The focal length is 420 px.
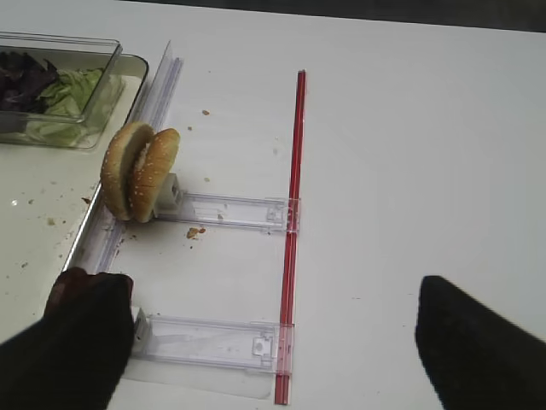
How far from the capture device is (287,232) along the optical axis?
39.9cm

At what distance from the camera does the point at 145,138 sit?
0.36m

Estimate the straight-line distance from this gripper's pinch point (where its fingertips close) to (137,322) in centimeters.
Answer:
22.4

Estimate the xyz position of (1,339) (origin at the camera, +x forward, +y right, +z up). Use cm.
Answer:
(32.8, -21.4, -11.5)

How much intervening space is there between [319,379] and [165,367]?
0.386 feet

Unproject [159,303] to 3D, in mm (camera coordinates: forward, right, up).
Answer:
(351, -97, -94)

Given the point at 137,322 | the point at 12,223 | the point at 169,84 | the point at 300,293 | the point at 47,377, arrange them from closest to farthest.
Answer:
the point at 47,377, the point at 137,322, the point at 300,293, the point at 12,223, the point at 169,84

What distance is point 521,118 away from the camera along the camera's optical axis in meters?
0.51

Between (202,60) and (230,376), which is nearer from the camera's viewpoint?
(230,376)

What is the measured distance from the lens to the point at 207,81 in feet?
1.75

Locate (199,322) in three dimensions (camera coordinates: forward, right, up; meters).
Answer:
(0.343, -0.062, -0.107)

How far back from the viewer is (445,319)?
0.332ft

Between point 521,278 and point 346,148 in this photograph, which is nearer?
point 521,278

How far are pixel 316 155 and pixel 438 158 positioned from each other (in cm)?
13.7

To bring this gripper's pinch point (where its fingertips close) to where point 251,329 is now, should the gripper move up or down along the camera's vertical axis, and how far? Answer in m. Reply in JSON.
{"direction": "down", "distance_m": 0.079}

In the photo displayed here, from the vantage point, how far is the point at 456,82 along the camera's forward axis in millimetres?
550

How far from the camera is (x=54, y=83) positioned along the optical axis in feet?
1.61

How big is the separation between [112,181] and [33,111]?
0.21 metres

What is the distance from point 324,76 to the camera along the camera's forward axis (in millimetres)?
548

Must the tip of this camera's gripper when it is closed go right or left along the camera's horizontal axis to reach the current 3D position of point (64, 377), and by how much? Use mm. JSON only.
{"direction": "left", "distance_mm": 43}

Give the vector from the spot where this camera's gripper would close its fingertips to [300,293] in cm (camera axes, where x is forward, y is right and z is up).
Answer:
(24.2, 2.2, -5.5)

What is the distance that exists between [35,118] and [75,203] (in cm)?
10.2

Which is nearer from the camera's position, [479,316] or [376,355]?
[479,316]

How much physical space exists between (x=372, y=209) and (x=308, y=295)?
4.56 inches

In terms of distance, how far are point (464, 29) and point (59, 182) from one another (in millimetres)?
591

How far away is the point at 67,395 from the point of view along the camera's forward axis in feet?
0.28

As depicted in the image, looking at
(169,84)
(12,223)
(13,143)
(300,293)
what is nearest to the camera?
(300,293)
